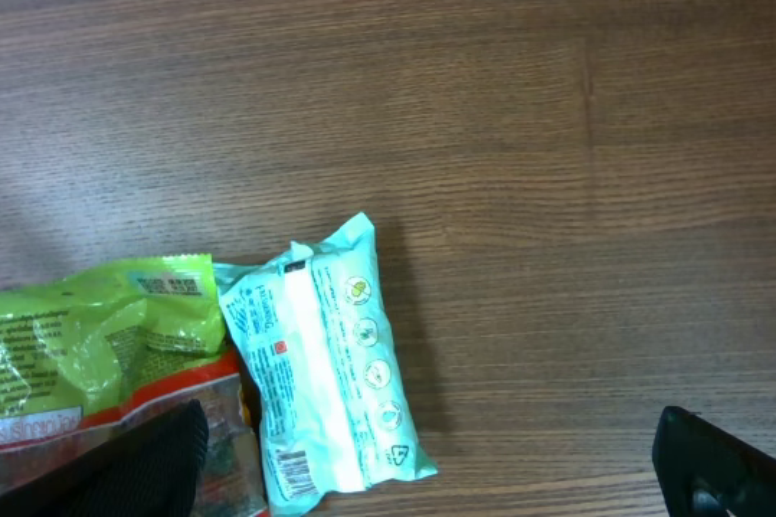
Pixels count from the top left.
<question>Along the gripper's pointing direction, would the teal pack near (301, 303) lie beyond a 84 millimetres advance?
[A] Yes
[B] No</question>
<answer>A</answer>
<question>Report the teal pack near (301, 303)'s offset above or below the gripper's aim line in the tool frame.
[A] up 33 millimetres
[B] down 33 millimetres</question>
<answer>B</answer>
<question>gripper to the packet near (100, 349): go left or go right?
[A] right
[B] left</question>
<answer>B</answer>
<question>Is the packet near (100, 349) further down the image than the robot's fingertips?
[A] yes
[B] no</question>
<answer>B</answer>
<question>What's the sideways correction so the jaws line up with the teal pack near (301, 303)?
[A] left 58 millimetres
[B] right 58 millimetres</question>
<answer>A</answer>
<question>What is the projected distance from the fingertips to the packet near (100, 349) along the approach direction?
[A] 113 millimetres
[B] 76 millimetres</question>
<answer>A</answer>
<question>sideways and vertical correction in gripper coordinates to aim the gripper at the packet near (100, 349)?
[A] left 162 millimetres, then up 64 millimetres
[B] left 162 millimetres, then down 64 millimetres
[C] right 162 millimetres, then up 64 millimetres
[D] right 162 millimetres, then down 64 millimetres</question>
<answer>B</answer>
